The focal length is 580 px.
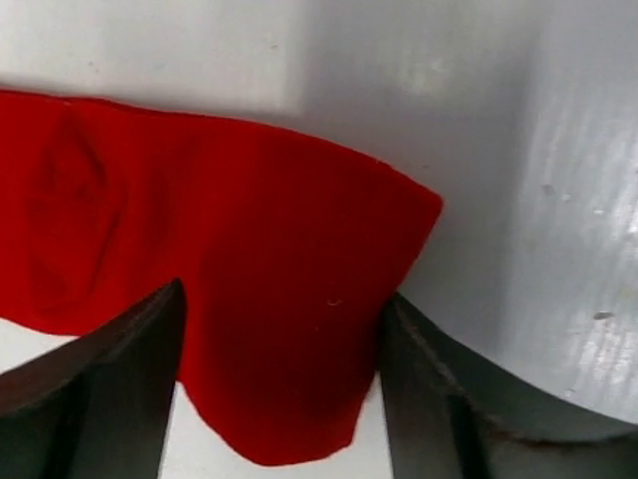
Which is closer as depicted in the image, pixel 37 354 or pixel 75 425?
pixel 75 425

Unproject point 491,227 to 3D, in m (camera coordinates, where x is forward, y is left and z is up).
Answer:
(0.141, -0.042, 0.003)

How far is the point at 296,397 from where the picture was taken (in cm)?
15.4

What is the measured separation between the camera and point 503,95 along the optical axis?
0.13 m

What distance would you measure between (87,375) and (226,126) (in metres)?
0.08

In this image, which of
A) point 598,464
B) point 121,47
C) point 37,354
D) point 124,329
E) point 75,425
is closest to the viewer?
point 598,464

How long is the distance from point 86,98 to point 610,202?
0.14 m

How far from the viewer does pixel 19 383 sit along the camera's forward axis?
8.2 cm

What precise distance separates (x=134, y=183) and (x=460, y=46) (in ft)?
0.30

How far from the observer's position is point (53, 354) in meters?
0.10

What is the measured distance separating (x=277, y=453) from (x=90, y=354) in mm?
81

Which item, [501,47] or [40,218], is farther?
[40,218]

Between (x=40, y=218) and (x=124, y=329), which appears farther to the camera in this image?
(x=40, y=218)

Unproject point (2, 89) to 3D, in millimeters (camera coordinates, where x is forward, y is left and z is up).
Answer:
(171, 96, 46)

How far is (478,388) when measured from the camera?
0.09 meters

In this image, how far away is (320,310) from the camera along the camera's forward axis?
0.15 metres

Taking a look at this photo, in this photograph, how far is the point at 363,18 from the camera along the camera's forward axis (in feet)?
0.44

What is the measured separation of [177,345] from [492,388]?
0.268 feet

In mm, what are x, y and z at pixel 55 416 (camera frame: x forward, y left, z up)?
(73, 34, -23)

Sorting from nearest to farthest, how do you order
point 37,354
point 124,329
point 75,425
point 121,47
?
point 75,425, point 124,329, point 121,47, point 37,354

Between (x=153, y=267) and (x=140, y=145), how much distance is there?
0.03 metres

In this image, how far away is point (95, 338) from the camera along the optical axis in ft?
0.34

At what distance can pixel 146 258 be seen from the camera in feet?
0.53
